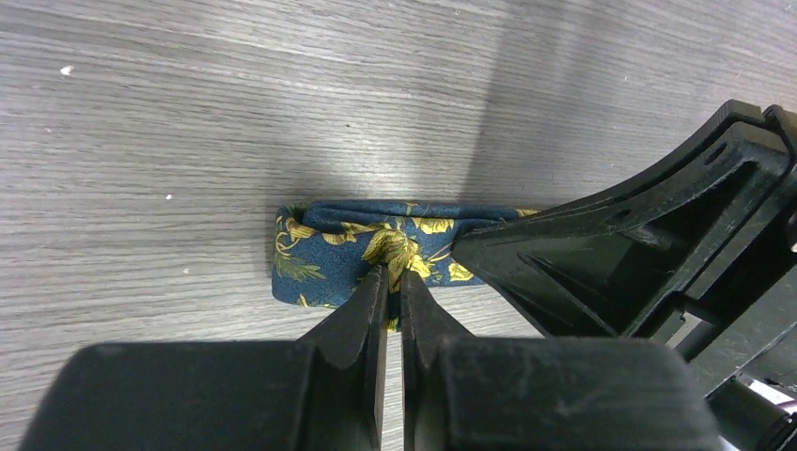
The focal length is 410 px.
depth at the fabric at [338, 237]: 15.7 centimetres.
lateral correction for the fabric at [338, 237]: Left.
